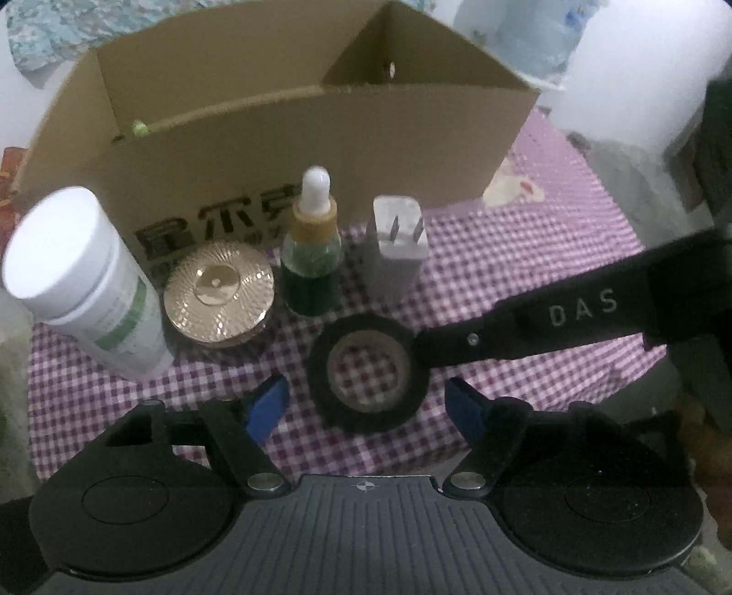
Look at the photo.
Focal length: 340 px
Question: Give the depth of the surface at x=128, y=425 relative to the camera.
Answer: 7.3 cm

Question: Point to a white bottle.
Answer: x=82, y=279

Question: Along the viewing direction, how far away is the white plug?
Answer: 17.3 cm

